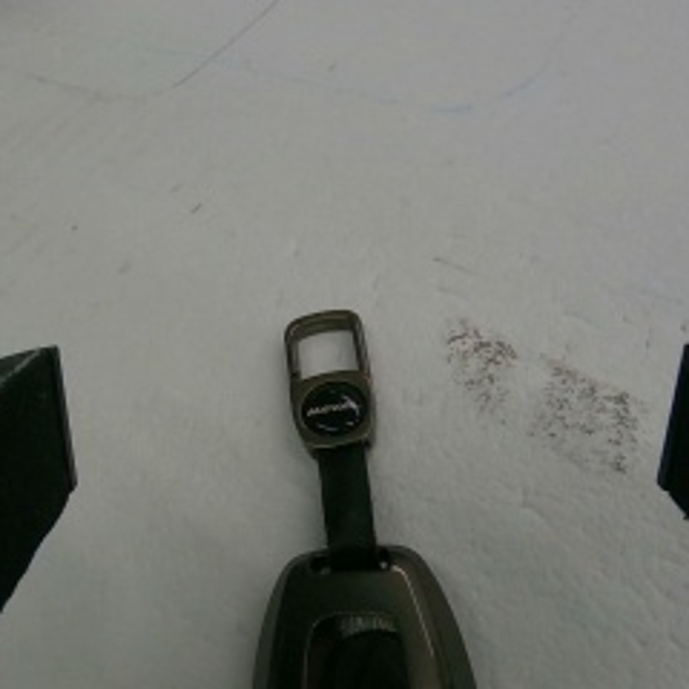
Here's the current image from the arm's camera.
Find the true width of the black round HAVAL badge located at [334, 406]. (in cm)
About 1.5 centimetres.

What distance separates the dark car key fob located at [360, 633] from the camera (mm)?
About 112 millimetres.

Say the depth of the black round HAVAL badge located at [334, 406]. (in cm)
About 15.1 centimetres.

